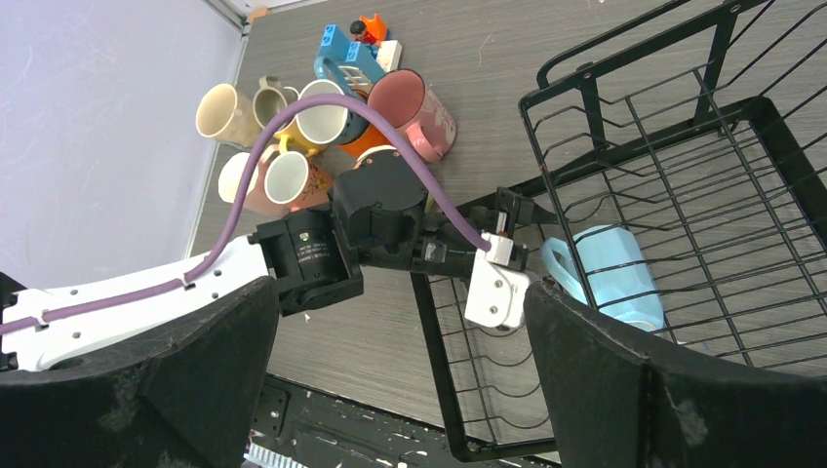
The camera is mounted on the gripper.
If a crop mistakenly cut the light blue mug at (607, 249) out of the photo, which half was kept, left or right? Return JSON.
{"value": "left"}
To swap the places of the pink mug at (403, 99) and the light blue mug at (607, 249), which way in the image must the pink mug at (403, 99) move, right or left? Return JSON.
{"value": "right"}
